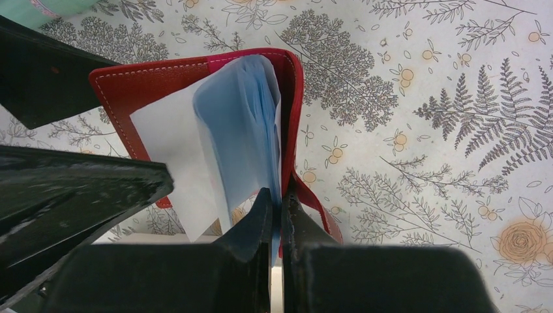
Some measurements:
(1) What distance separates the surface at (118, 39) from the camera?
Solution: 28.6 cm.
(2) Give the depth of the surface at (368, 106) relative to the camera.
Solution: 26.8 cm.
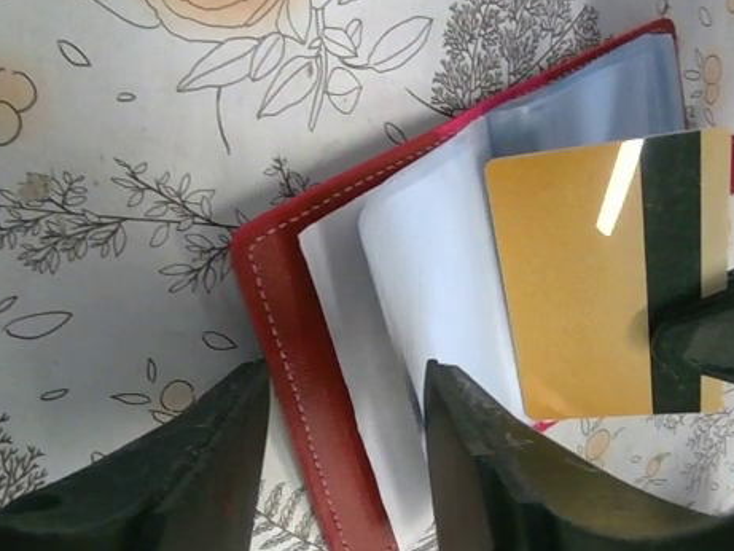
(3) What distance separates the surface at (667, 34) from the camera?
Solution: 20.6 cm.
(4) Give the depth of the surface at (691, 91) relative to the camera.
Solution: 22.8 cm.
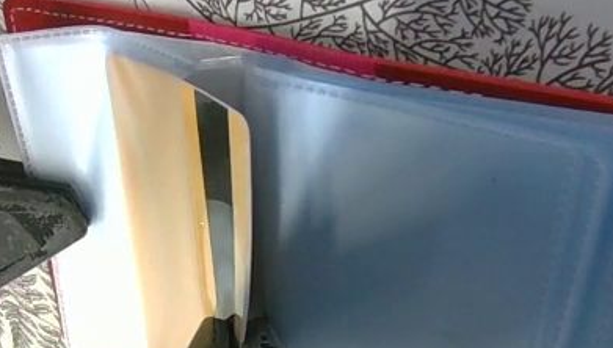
(5) What distance separates the surface at (328, 101) from the camera?
Solution: 11.8 cm.
(6) Give the depth of the surface at (218, 221) relative to the camera.
Solution: 13.5 cm.
